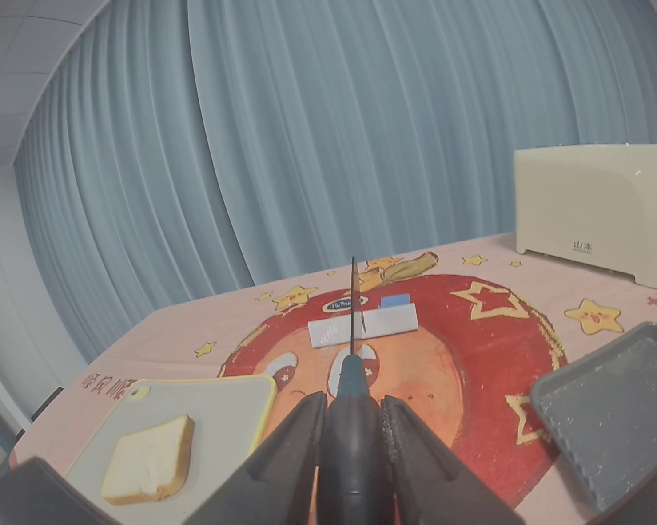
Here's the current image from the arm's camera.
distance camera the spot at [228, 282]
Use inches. 43.3 inches
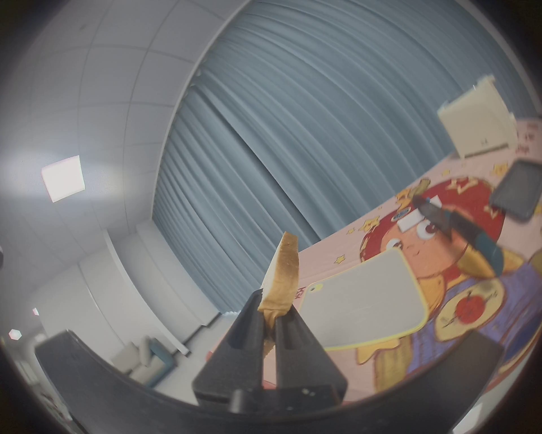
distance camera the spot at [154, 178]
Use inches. 87.4 inches
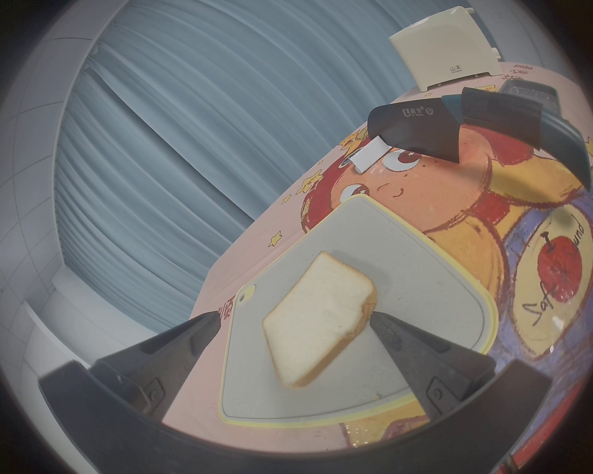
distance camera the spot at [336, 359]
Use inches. 3.5 inches
